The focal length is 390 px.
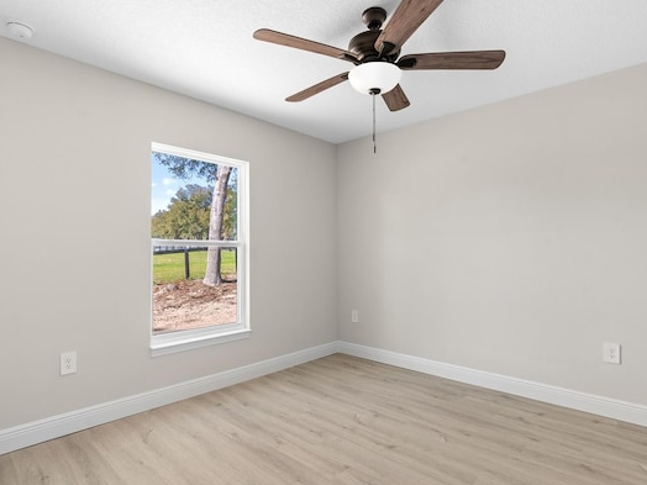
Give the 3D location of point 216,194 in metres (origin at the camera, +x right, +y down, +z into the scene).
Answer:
(-0.96, -0.43, 3.51)

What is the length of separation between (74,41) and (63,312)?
65.6 inches

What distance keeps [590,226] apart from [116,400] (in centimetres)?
359

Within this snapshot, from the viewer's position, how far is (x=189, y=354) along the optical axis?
3.15 meters

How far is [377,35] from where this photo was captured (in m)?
2.02

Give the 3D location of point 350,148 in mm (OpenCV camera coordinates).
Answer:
(299, -1065, 4446)

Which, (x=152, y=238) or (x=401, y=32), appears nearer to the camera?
(x=401, y=32)

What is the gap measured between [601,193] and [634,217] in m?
0.26

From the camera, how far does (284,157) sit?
398 cm

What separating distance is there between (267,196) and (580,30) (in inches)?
105

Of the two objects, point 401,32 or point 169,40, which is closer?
point 401,32

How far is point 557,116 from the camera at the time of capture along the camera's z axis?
3019 mm

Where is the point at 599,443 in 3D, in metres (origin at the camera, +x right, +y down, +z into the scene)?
(1.66, 1.21, 2.38)

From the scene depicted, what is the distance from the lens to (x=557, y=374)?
299 cm

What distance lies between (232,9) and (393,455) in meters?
2.60

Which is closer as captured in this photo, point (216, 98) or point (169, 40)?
point (169, 40)

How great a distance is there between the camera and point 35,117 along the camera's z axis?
2398 millimetres

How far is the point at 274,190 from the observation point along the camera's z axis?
3883mm

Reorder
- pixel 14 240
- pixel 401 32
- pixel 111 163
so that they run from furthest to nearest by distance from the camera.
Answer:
pixel 111 163 > pixel 14 240 > pixel 401 32

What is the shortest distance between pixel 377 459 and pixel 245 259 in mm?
2083

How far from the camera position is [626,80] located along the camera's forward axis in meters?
2.73

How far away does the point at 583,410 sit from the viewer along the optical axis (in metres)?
2.84

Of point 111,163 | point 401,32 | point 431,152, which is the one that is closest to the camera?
point 401,32
